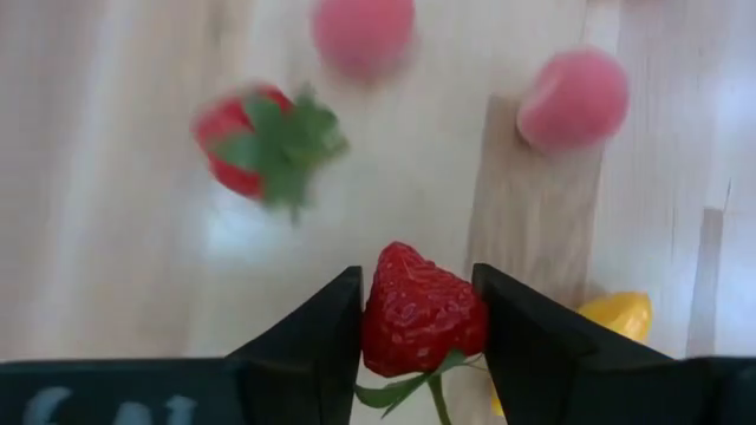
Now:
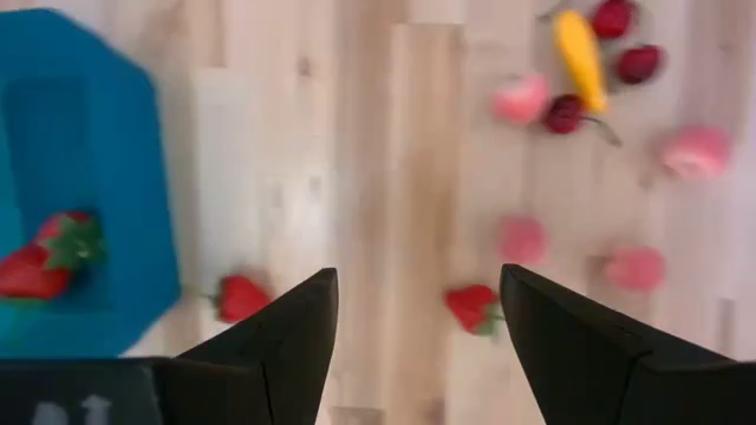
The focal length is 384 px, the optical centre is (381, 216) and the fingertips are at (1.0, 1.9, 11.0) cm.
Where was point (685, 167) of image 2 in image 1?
out of view
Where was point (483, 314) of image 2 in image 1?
[254, 125]
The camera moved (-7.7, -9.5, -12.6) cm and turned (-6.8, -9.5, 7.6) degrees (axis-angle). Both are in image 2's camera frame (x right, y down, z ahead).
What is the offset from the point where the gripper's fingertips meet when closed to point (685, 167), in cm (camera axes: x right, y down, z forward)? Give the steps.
In image 1: out of view, so can't triangulate
Estimated depth ≈ 22.3 cm
Right of the camera ≈ 17.9 cm
Down from the camera ≈ -2.9 cm
Offset = (right, down, depth) − fingertips = (17.9, -2.9, 22.3) − (1.0, 1.9, 11.0) = (16.9, -4.8, 11.3) cm
Between the fingers? no
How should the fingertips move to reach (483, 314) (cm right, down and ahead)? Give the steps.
In image 1: (254, 125)
Lens distortion: small
Corrected for the turn = (254, 125) rotated by (6.8, 9.5, -7.6) degrees = (305, 94)
Shift in y = 94 − 314 = -220 px
Pixels from centre = 94 − 216 = -122 px
Depth = (focal length × move down − pixels from centre × move ahead) ÷ shift = (384 × (-9.5) − (-122) × (-12.6)) ÷ (-220) = (-3648 − 1537.2) ÷ (-220) = -5185.2 ÷ (-220) = 23.6 cm
Right of the camera = (x − centre x) × depth ÷ focal length = (483 − 381) × 23.6 ÷ 384 = 6.3 cm
Down from the camera = (y − centre y) × depth ÷ focal length = (314 − 216) × 23.6 ÷ 384 = 6.0 cm
Offset = (right, down, depth) − fingertips = (6.3, 6.0, 23.6) − (1.0, 1.9, 11.0) = (5.3, 4.1, 12.6) cm
Between the fingers? no
